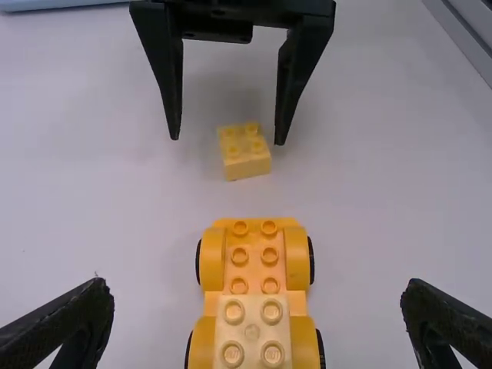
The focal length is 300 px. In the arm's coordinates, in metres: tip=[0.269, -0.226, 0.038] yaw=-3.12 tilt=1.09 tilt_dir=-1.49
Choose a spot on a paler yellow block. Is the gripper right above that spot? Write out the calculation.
Paler yellow block: at (252, 331)
Going straight down, the gripper lands at: (264, 322)
Gap right in the picture: about -0.005 m
Gap up in the picture: about -0.004 m
Picture right, in the arm's axes = (cos(yaw), sin(yaw)) = (cos(-3.12), sin(-3.12)) = (-1.000, -0.022)
Picture up, in the arm's axes = (-sin(yaw), cos(yaw)) = (0.022, -1.000)
Move = gap right * picture right + gap up * picture up = -0.005 * (-1.000, -0.022) + (-0.004) * (0.022, -1.000) = (0.005, 0.004) m
Target = tip + move = (0.269, -0.226) + (0.005, 0.004) = (0.274, -0.222) m
Length of the move = sqrt(0.005^2 + 0.004^2) = 0.006 m
Lined up (within 0.02 m)? 0.006 < 0.02, so yes
